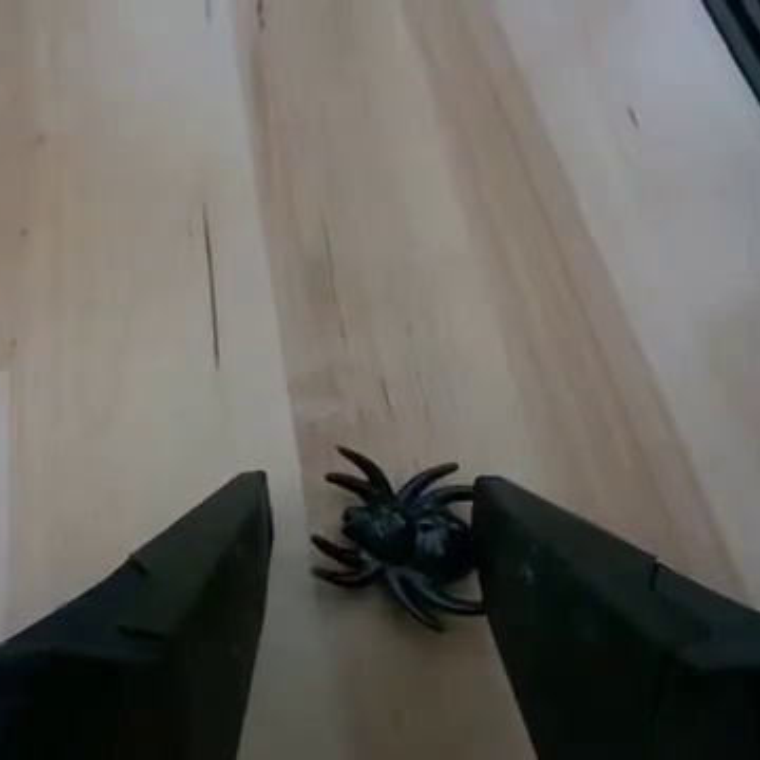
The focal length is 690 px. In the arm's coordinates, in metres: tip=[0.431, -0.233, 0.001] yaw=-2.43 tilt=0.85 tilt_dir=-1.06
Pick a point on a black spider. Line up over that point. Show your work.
Black spider: at (400, 543)
Spot straight below the gripper: (368, 510)
Offset right in the image ≈ 0.005 m
Offset up in the image ≈ -0.005 m
Image right, in the arm's axes = (cos(yaw), sin(yaw)) = (cos(-2.43), sin(-2.43)) = (-0.757, -0.653)
Image up, in the arm's axes = (-sin(yaw), cos(yaw)) = (0.653, -0.757)
Move = offset right × image right + offset up × image up = 0.005 × (-0.757, -0.653) + (-0.005) × (0.653, -0.757) = (-0.007, 0.001) m
Target = tip + move = (0.431, -0.233) + (-0.007, 0.001) = (0.424, -0.232) m
Length of the move = √((-0.007)² + 0.001²) = 0.007 m
Already lined up (within 0.02 m)? 0.007 < 0.02, so yes
